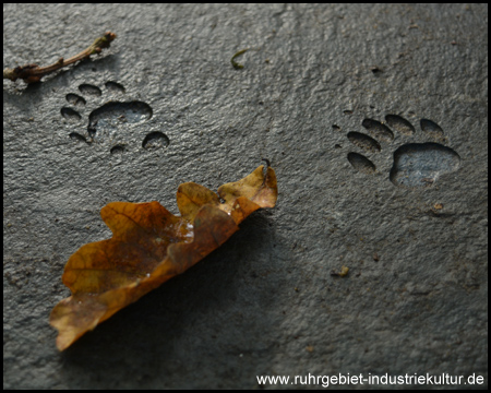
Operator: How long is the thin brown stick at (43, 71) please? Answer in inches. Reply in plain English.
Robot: close to 1.9 inches
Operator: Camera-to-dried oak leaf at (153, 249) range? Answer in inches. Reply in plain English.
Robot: Maybe 11.5 inches.
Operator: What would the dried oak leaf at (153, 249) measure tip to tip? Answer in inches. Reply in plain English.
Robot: 3.4 inches or so.
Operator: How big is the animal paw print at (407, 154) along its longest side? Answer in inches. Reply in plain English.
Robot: I make the animal paw print at (407, 154) about 1.7 inches.
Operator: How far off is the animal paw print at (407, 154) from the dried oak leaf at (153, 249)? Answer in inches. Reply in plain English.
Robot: 4.1 inches or so.
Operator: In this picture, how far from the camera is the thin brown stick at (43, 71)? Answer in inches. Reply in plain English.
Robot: That's 14.5 inches.
